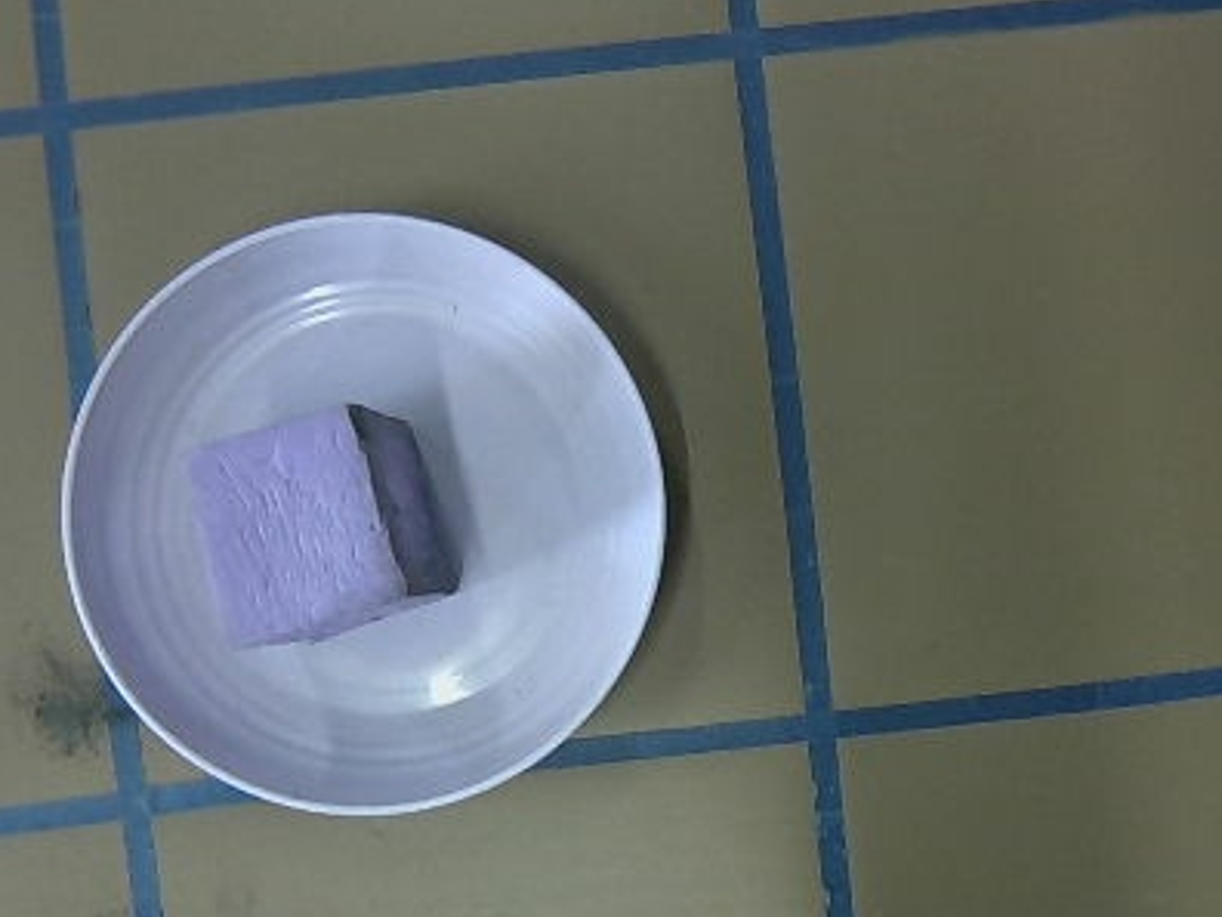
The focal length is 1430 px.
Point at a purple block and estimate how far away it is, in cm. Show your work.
Position in the image: (313, 504)
Opposite edges: (208, 557), (431, 494)
Size in pixels = √((431 - 208)² + (557 - 494)²) = 232 px
Physical size ≈ 7.5 cm
Depth = focal length · physical size / size in pixels = 1430 · 7.5 / 232 = 46.2 cm
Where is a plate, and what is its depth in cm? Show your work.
Position in the image: (402, 316)
Opposite edges: (151, 302), (576, 728)
Size in pixels = √((576 - 151)² + (728 - 302)²) = 602 px
Physical size ≈ 19.7 cm
Depth = focal length · physical size / size in pixels = 1430 · 19.7 / 602 = 46.8 cm
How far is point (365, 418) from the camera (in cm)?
44.4
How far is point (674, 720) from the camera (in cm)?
49.7
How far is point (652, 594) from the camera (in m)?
0.470
